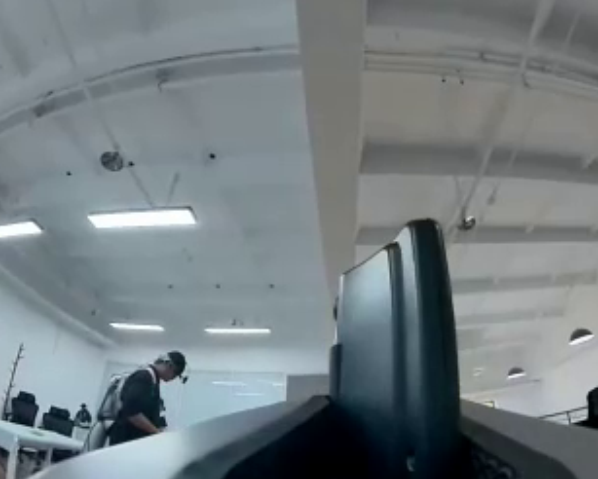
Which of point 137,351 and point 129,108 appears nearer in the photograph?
point 129,108

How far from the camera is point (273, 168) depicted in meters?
3.498

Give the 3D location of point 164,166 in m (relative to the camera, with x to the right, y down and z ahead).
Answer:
(-1.657, -0.890, 3.578)

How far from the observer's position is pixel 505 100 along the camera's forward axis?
2312 millimetres

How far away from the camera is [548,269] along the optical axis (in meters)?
4.685

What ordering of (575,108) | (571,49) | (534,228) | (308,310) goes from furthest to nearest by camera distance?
(308,310)
(534,228)
(575,108)
(571,49)

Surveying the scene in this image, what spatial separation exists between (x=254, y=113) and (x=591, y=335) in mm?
6802

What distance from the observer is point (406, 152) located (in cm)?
310.3

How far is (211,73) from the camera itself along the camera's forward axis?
7.688ft

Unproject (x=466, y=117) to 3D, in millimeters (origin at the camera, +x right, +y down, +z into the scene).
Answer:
(1652, -1289, 2587)

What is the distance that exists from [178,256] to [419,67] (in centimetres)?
468.9

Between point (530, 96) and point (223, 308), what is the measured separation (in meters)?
6.877

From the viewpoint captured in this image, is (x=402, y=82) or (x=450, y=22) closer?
(x=450, y=22)

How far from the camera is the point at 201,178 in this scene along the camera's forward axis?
370.1cm

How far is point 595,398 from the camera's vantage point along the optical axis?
0.919 meters

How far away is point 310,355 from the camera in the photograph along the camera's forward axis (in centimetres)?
657.5

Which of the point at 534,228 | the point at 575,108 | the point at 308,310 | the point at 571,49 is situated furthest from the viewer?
the point at 308,310

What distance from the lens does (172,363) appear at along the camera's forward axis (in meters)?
2.596

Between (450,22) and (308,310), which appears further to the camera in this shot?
(308,310)

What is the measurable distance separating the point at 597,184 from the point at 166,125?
5279 millimetres

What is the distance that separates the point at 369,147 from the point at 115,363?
24.458 feet

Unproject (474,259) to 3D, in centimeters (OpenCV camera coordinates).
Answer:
(310.1, 34.5, 463.4)

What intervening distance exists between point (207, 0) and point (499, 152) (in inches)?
125.69
